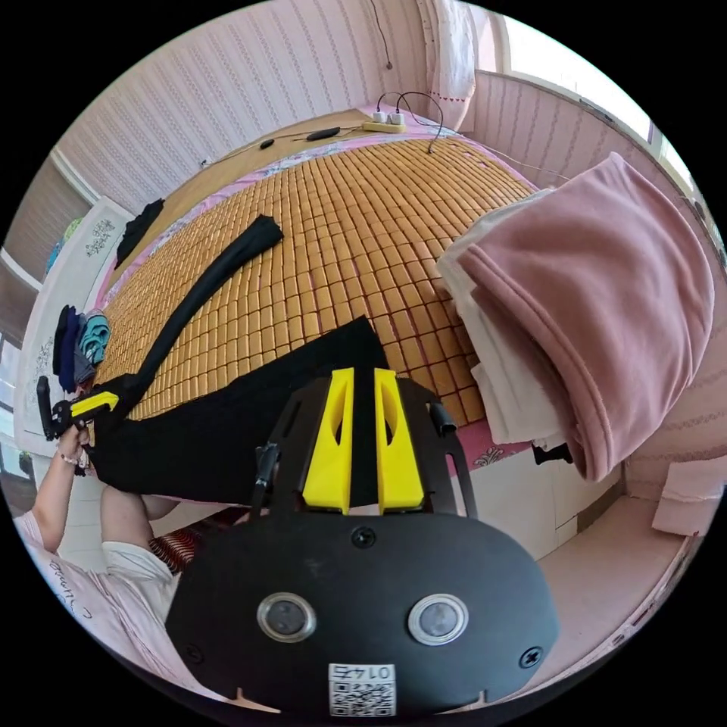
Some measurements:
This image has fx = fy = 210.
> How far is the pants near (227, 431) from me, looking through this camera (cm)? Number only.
26.6
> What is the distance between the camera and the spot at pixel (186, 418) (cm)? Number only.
28.4
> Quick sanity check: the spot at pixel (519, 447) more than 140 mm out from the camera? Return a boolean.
true
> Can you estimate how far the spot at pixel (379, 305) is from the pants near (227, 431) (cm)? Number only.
27.9
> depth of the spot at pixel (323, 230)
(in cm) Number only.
33.6
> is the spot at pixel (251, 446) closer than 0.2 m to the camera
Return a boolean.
false
